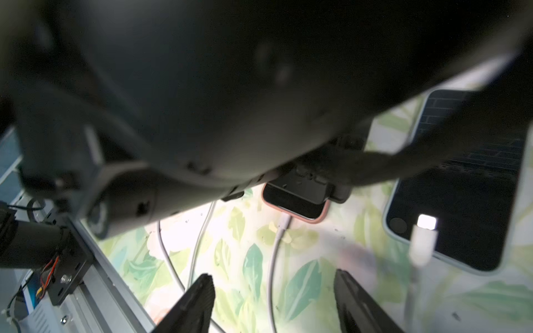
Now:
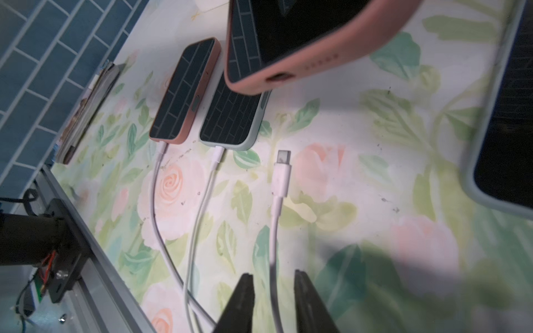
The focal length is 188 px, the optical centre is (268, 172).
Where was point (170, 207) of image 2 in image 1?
[175, 223]
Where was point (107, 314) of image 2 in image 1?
[110, 315]
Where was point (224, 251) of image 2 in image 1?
[220, 262]
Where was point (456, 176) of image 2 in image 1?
[379, 218]
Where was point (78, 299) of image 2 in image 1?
[79, 302]
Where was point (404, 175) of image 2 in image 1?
[350, 214]
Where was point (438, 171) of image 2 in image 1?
[370, 214]
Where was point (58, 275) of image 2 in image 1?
[62, 279]
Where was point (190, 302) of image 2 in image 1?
hidden
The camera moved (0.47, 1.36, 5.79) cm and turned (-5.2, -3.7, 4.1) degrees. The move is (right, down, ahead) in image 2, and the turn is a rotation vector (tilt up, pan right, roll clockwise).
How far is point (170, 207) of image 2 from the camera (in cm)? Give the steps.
Same point in image 1: (175, 223)
Lens distortion: small
Without the rotation = (175, 223) rotated by (5.2, 3.7, -4.1) degrees = (194, 210)
Parallax in x = 194 - 170 = 24 px
Pixels from centre = 194 - 268 = -74 px
Depth = (focal length * move right - pixels from centre * move ahead) / parallax = (188 * 0.47 - (-74) * 5.79) / 24 = (88.36 - (-428.46)) / 24 = 516.82 / 24 = 21.5 cm
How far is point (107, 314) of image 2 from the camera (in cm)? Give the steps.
Same point in image 1: (110, 315)
Lens distortion: small, but non-square pixels can throw off triangulation
Estimated depth ~ 20.5 cm
